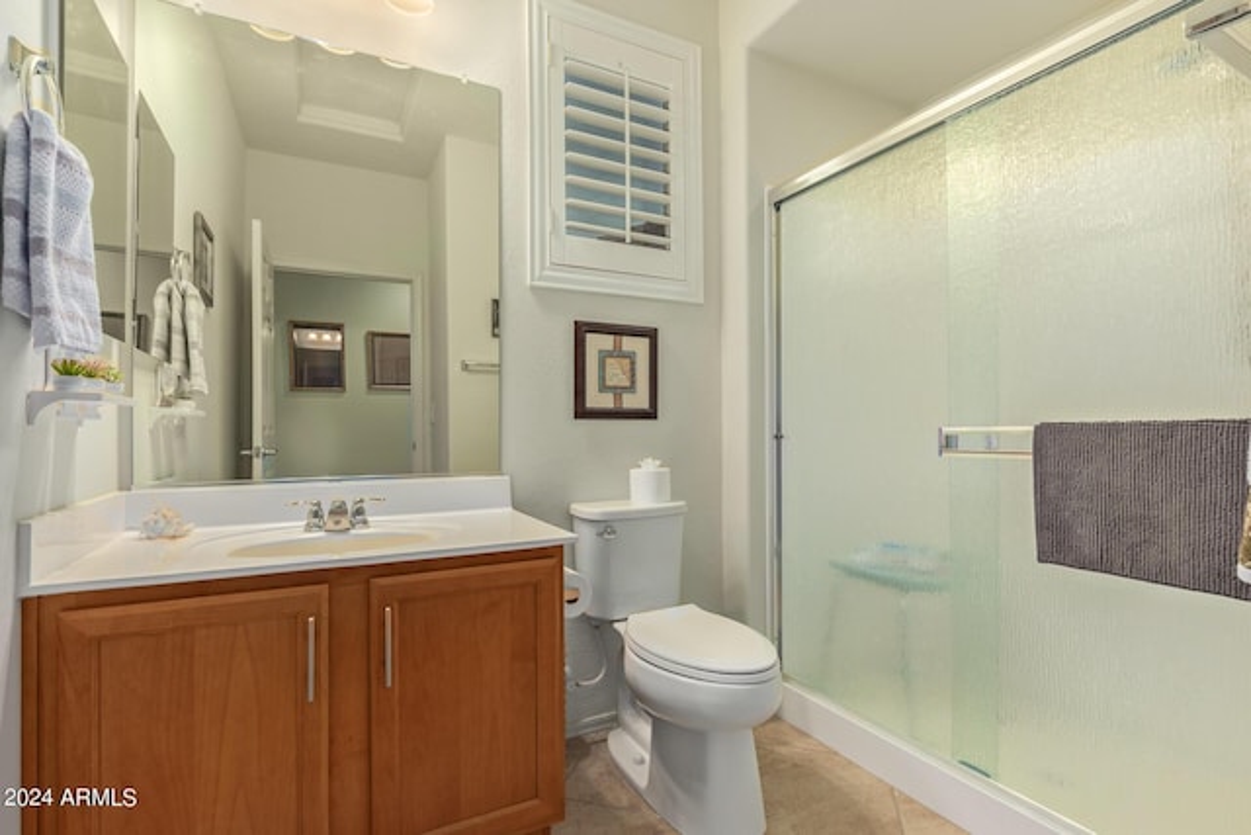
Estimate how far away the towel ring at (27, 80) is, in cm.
108.4
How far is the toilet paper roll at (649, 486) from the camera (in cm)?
205.3
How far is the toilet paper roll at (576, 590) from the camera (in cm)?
171.2
